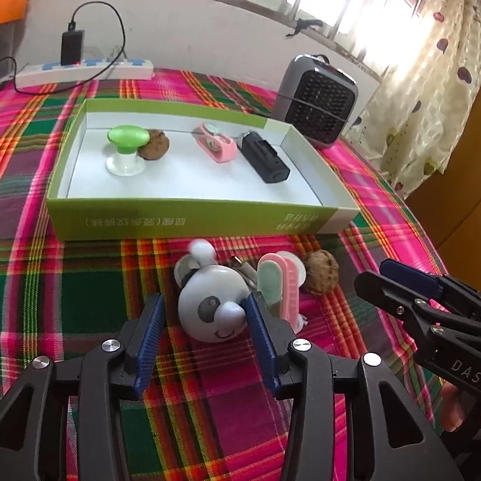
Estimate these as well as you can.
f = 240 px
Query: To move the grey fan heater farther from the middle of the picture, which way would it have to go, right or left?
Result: right
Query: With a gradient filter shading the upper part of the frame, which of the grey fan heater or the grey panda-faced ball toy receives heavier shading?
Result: the grey fan heater
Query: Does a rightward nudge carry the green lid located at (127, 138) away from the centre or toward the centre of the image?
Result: toward the centre
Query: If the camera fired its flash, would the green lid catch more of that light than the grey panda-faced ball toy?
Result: no
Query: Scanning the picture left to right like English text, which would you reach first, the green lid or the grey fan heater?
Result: the green lid
